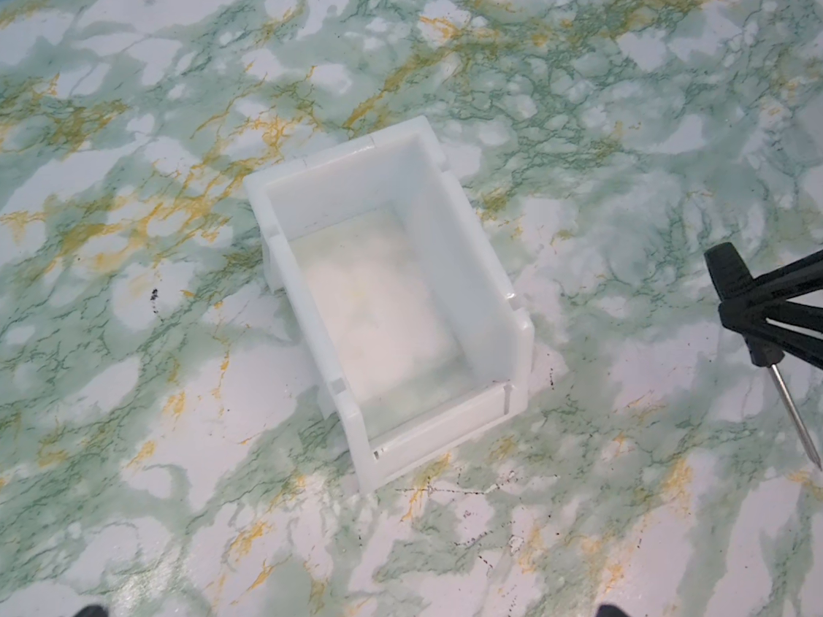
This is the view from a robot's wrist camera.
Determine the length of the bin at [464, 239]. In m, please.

0.183 m

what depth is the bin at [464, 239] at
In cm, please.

29.0 cm

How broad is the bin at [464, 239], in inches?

4.7 in

